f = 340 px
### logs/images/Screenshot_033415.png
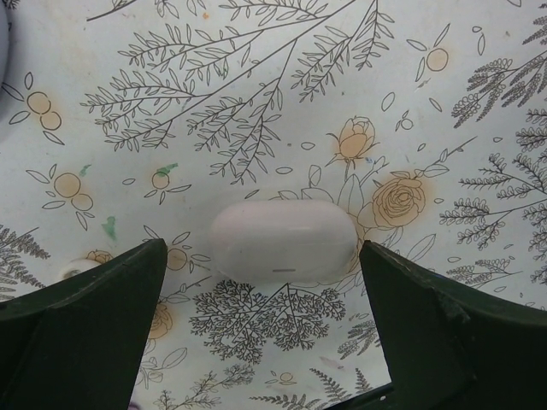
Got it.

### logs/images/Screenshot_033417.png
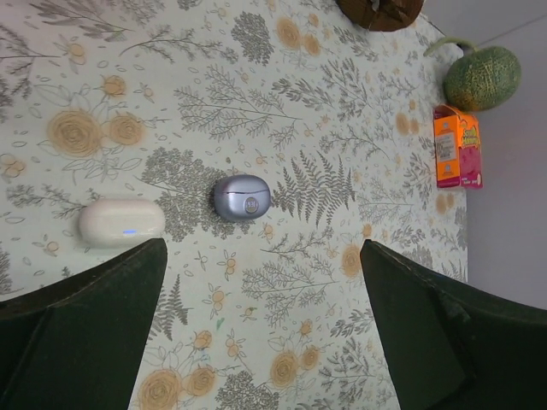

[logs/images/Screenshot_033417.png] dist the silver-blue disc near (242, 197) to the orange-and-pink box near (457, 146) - 47.1cm
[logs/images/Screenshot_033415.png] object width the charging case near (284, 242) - 3.8cm
